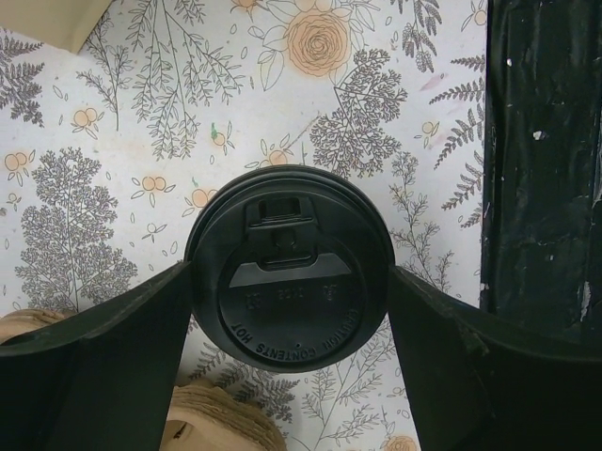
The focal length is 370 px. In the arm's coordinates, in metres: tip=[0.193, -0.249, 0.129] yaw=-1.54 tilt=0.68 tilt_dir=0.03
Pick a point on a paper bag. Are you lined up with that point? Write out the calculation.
Paper bag: pixel (61, 23)
Where the gripper would land if lowered vertically: (290, 273)
Offset right in the picture ≈ -0.131 m
Offset up in the picture ≈ 0.120 m
Picture right, in the arm's axes = (cos(yaw), sin(yaw)) = (cos(-1.54), sin(-1.54)) = (0.031, -1.000)
Picture up, in the arm's axes = (-sin(yaw), cos(yaw)) = (1.000, 0.031)
Move = offset right * picture right + offset up * picture up = -0.131 * (0.031, -1.000) + 0.120 * (1.000, 0.031) = (0.116, 0.135) m
Target = tip + move = (0.193, -0.249) + (0.116, 0.135) = (0.309, -0.114) m
Length of the move = sqrt(0.116^2 + 0.135^2) = 0.178 m
Lined up (within 0.02 m)? 0.178 >= 0.02, so no
